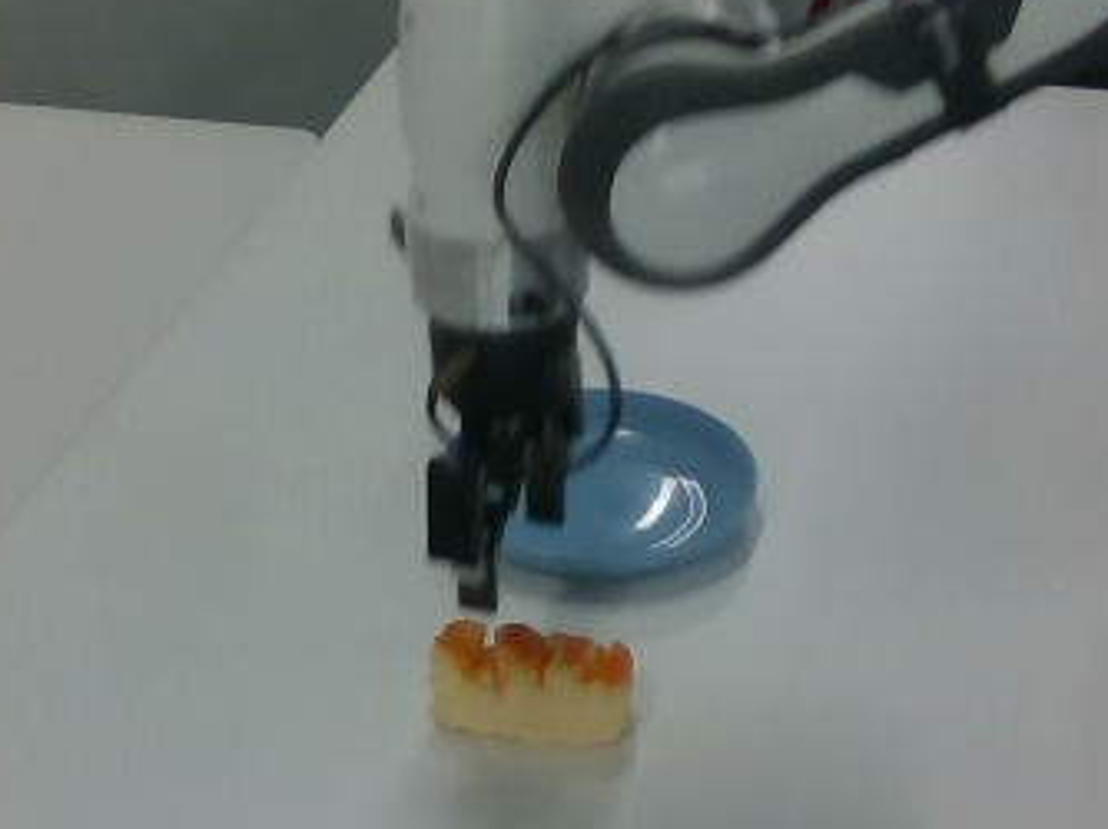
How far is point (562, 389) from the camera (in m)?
1.00
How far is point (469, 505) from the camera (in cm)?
99.8
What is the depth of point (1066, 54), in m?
0.80
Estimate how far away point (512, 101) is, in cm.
89.9
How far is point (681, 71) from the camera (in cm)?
81.5
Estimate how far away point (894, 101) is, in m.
0.80
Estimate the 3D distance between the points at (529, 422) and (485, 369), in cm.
6.5
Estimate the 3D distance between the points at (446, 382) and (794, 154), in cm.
24.3
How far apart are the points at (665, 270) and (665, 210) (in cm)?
3.1
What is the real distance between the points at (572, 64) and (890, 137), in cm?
15.7
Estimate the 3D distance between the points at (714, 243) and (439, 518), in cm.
23.1
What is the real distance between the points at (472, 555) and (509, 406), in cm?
7.7
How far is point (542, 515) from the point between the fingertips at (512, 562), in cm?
4.4
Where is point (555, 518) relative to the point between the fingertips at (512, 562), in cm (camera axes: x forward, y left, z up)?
2.5, -2.7, 2.4
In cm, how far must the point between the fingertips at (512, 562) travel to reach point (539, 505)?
4.5
